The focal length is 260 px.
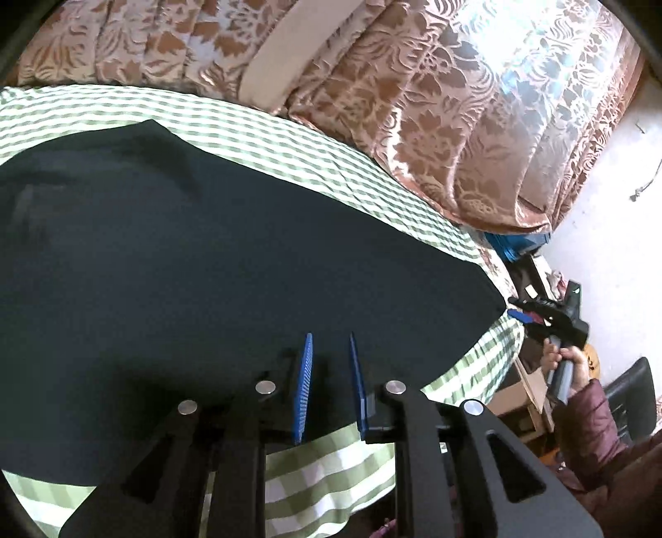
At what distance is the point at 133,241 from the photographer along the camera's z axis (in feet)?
0.410

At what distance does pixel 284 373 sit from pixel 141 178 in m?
0.171

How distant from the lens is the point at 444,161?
1.772ft

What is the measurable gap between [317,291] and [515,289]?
2.762ft

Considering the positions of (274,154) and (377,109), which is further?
(377,109)

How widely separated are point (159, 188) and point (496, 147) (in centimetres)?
68.7

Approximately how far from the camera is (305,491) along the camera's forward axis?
0.112m

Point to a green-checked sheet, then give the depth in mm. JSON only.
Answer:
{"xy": [331, 468], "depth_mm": 128}

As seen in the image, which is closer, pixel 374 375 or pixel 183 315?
pixel 374 375

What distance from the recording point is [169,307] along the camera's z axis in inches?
4.93

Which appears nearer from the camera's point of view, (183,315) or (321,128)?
(183,315)

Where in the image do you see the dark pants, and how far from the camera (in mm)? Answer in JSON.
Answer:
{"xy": [206, 269], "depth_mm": 148}

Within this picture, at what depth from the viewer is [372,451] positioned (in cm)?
15.0

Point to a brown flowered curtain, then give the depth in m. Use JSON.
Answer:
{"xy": [413, 124], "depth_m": 0.493}

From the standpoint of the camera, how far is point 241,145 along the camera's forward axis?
29.4 cm

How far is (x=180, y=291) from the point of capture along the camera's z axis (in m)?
0.133

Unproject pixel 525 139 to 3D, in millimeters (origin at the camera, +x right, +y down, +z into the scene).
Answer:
(477, -337, 420)

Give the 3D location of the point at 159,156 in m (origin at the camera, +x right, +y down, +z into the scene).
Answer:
(-0.134, -0.094, 0.149)

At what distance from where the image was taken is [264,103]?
0.404 metres

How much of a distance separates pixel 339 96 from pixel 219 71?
0.835 feet
